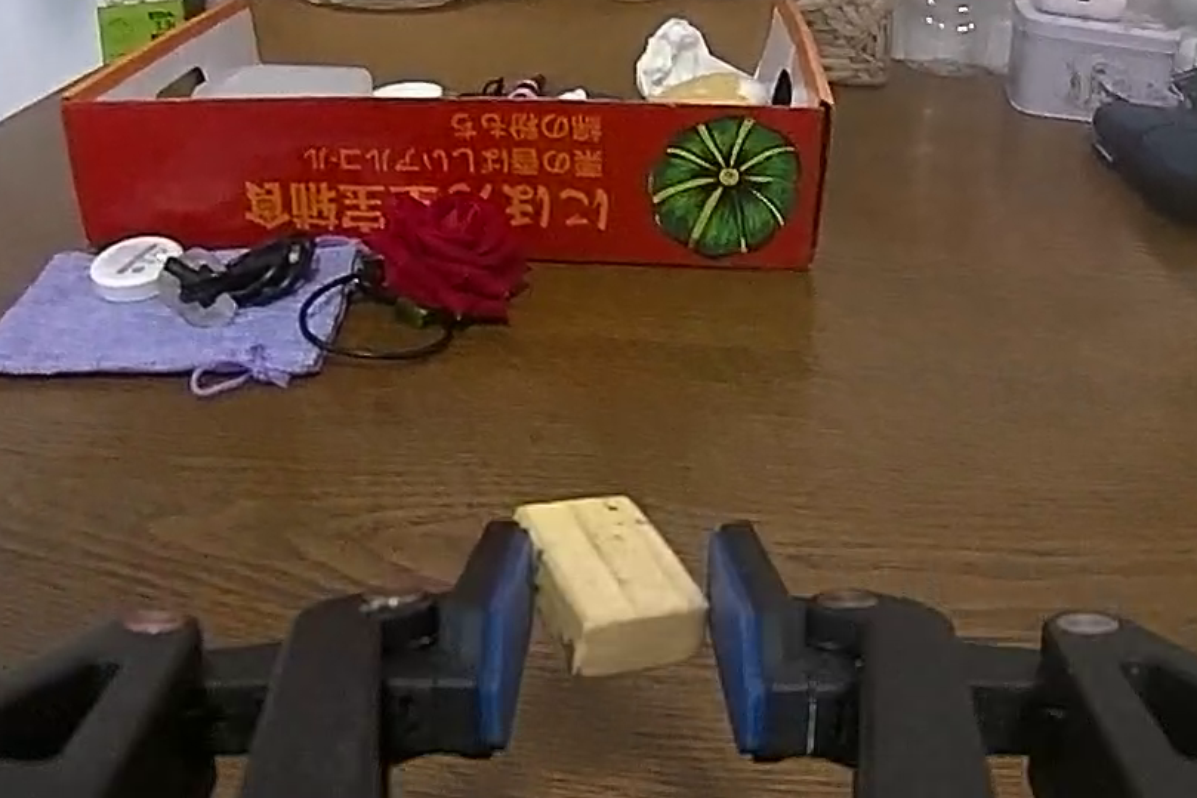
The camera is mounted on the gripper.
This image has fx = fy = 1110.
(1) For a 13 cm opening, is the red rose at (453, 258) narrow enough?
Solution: yes
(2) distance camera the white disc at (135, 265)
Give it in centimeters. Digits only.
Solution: 41.0
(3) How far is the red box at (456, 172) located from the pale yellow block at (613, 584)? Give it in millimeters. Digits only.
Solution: 310
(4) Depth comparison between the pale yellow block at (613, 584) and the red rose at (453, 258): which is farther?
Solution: red rose
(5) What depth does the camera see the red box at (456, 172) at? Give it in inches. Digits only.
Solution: 16.6
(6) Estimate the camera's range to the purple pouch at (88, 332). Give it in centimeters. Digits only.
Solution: 37.6
